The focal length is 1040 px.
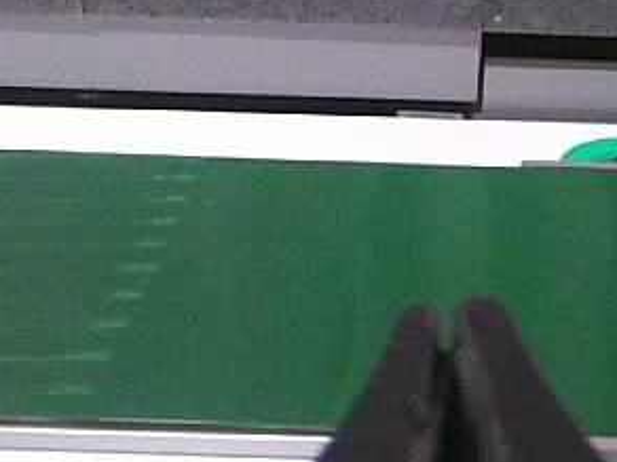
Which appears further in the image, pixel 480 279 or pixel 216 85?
pixel 216 85

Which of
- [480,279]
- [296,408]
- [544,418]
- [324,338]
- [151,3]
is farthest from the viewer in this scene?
[151,3]

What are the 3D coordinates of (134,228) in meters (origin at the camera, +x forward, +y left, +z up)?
(0.378, 0.060, 0.001)

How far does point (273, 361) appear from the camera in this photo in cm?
31.3

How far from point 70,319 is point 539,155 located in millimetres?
306

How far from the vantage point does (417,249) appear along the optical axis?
359mm

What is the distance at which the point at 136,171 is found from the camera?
0.413m

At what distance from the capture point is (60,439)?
296 millimetres

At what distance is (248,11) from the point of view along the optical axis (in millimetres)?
579

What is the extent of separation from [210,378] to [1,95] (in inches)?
14.99

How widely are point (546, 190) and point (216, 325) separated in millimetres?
139

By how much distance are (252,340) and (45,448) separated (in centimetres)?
6.2

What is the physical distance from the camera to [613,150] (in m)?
0.499

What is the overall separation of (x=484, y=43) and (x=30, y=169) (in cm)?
28.0

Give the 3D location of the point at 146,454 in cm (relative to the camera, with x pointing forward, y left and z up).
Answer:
(29.5, 4.2, -5.8)

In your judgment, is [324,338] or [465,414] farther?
[324,338]

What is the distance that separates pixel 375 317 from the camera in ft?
1.077

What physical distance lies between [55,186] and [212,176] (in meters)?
0.056

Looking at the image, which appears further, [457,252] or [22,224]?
[22,224]

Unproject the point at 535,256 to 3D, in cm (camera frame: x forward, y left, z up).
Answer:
(35.4, -7.7, -0.9)

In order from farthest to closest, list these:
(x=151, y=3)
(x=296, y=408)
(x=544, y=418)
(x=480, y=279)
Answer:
(x=151, y=3)
(x=480, y=279)
(x=296, y=408)
(x=544, y=418)

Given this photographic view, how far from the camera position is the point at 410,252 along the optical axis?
1.175 ft

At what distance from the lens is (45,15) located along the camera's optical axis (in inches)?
23.56
